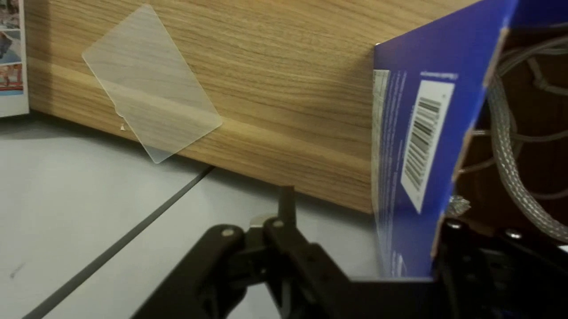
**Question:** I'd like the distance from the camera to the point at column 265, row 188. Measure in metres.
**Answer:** 0.390 metres

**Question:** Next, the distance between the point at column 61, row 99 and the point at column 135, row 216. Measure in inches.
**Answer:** 7.1 inches

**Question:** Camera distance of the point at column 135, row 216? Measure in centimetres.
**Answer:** 26.7 centimetres

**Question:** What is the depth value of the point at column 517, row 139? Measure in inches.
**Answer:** 11.5 inches

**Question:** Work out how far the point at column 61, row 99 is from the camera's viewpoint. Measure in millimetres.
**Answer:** 347 millimetres

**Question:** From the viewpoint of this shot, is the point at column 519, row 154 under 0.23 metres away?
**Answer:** No

